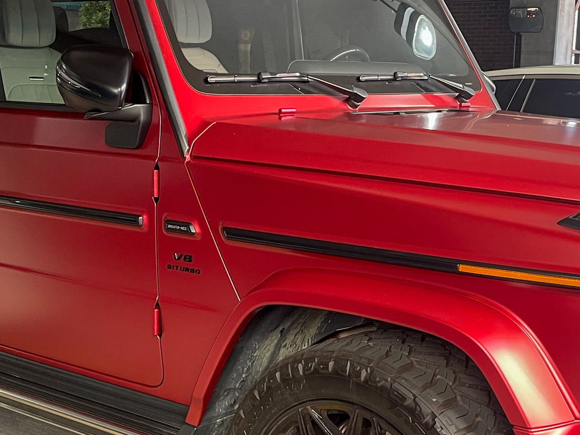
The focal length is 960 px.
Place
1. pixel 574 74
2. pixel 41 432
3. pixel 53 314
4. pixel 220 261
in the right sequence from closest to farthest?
pixel 220 261 → pixel 53 314 → pixel 41 432 → pixel 574 74

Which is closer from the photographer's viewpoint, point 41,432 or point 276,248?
point 276,248

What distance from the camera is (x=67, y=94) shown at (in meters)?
2.73

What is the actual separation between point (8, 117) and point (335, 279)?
1.39 meters

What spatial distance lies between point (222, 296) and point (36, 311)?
848 millimetres

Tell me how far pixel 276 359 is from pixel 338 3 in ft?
4.29

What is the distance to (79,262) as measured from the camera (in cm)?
301

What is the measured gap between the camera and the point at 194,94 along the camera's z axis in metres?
2.77

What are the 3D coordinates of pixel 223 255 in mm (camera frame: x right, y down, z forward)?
(-179, 106, 2624)

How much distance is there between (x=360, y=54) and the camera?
131 inches

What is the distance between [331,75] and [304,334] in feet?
3.04

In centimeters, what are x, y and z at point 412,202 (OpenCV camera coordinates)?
(29, -4, 225)

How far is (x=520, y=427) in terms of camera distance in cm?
203

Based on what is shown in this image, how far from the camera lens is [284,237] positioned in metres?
2.47

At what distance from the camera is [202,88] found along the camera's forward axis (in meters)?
2.79

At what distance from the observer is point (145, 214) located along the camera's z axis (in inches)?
110

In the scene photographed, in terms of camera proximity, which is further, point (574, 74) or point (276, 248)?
point (574, 74)

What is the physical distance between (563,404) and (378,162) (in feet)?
2.41

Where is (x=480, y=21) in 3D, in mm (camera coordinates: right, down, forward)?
(4006, -4109, 20414)

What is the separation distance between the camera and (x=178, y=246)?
2725 millimetres

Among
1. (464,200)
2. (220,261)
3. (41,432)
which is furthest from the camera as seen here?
(41,432)

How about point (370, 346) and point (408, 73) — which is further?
point (408, 73)

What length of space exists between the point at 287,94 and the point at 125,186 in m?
0.58
